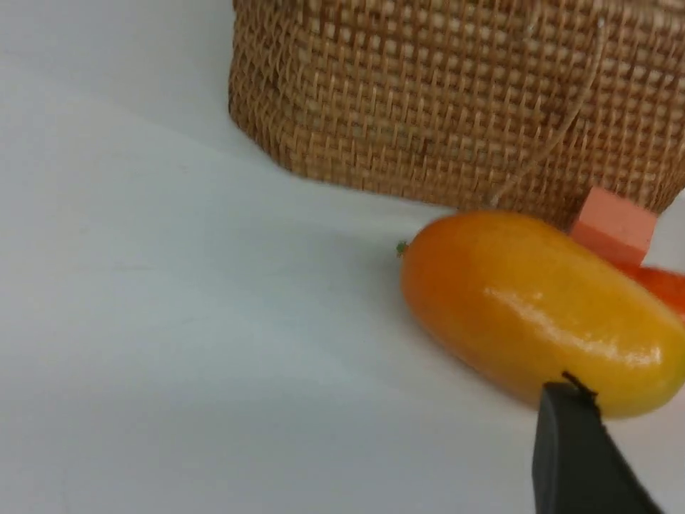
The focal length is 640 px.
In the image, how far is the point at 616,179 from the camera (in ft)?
0.981

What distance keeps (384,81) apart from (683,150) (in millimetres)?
141

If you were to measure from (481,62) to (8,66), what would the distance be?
25.8cm

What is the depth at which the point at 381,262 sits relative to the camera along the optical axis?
0.323 meters

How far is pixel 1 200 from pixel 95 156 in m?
0.051

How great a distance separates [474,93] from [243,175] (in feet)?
0.427

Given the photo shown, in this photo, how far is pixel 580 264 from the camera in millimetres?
243

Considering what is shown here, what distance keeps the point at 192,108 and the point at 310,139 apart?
0.348 ft

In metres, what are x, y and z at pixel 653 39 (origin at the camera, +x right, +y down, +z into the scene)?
(0.130, -0.091, 0.264)

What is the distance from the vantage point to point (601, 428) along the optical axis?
9.3 centimetres

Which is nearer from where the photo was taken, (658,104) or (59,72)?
(658,104)

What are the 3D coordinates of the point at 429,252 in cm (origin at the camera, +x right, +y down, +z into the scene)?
(3.4, -0.2, 25.3)

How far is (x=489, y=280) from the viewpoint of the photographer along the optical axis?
23.6cm

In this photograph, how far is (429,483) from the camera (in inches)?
9.36

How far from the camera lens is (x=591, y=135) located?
0.288m

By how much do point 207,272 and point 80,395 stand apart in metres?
0.078

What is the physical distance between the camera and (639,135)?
0.283m

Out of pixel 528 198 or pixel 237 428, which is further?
pixel 528 198

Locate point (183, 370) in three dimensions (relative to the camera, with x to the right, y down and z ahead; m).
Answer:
(-0.060, 0.043, 0.249)

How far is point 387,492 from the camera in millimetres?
231

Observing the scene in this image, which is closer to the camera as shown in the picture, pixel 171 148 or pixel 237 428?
pixel 237 428
